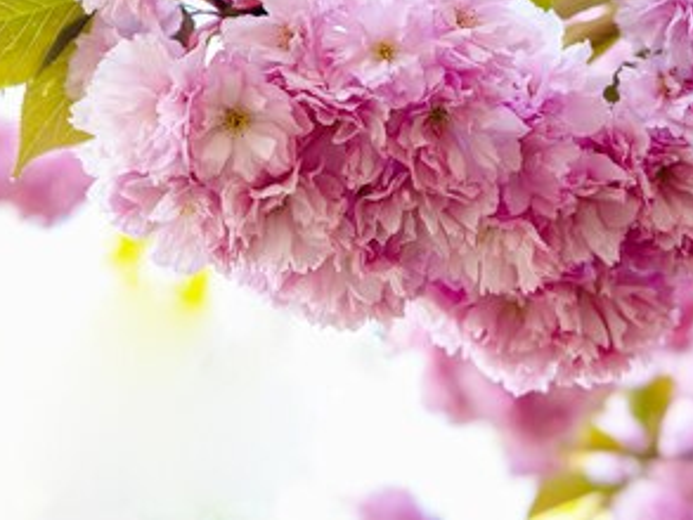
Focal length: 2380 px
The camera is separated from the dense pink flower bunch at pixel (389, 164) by 48.0 centimetres.
